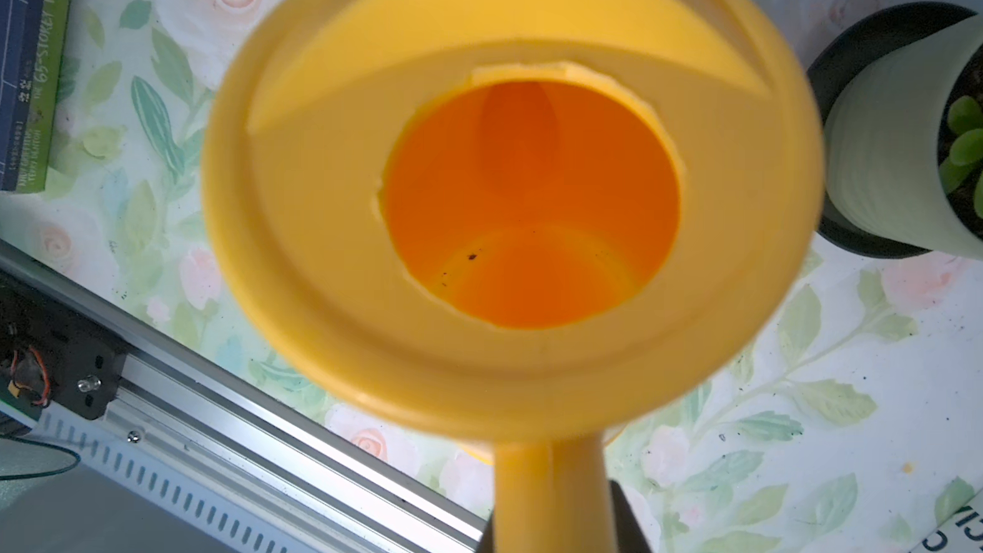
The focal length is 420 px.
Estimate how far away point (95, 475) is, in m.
0.356
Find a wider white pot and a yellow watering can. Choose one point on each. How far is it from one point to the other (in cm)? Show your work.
Wider white pot: at (887, 113), depth ≈ 19.1 cm
Yellow watering can: at (491, 61), depth ≈ 6.2 cm
Offset across the image ≈ 16.6 cm
Depth offset = 19.1 − 6.2 = 12.9 cm
Straight-line distance = √(offset across the image² + depth offset²) = √(16.6² + 12.9²) = 21.0 cm
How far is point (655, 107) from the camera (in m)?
0.062
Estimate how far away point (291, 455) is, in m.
0.335
